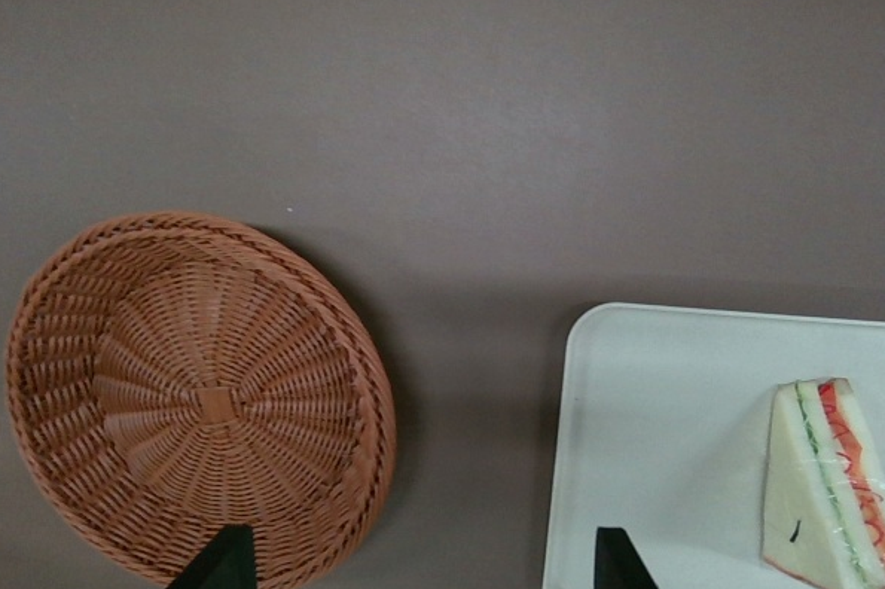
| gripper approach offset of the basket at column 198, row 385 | 28.2 cm. |
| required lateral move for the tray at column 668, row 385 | Right. |
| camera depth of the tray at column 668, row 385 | 42.1 cm. |
